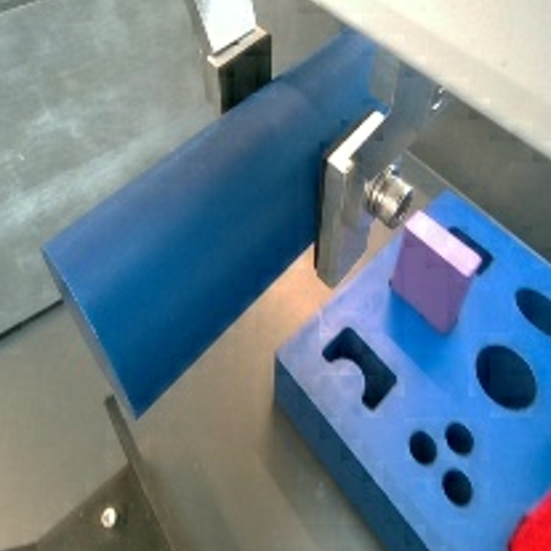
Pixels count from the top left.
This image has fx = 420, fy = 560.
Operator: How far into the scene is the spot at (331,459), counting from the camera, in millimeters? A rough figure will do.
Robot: 299
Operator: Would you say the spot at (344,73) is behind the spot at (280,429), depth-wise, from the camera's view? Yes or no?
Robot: no
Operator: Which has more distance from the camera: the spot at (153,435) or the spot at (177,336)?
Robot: spot at (153,435)
